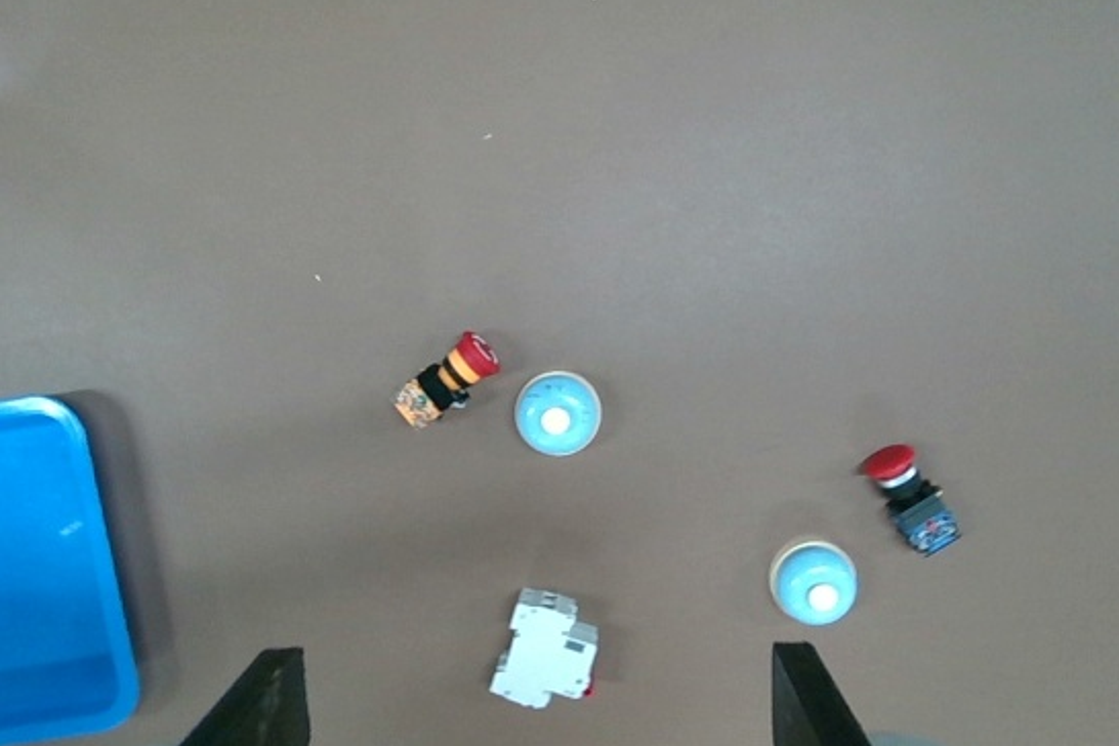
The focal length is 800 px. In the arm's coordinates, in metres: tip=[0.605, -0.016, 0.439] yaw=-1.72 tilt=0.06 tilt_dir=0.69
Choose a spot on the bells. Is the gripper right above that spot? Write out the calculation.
Bells: pixel (558, 417)
Where the gripper would land: (597, 411)
Error right in the picture ≈ -0.028 m
Error up in the picture ≈ -0.001 m
Picture right, in the arm's axes = (cos(yaw), sin(yaw)) = (cos(-1.72), sin(-1.72)) = (-0.149, -0.989)
Picture up, in the arm's axes = (-sin(yaw), cos(yaw)) = (0.989, -0.149)
Move = error right × picture right + error up × picture up = -0.028 × (-0.149, -0.989) + (-0.001) × (0.989, -0.149) = (0.003, 0.028) m
Target = tip + move = (0.605, -0.016) + (0.003, 0.028) = (0.608, 0.012) m
Distance to move = √(0.003² + 0.028²) = 0.028 m
Lined up (within 0.02 m)? 0.028 ≥ 0.02, so no
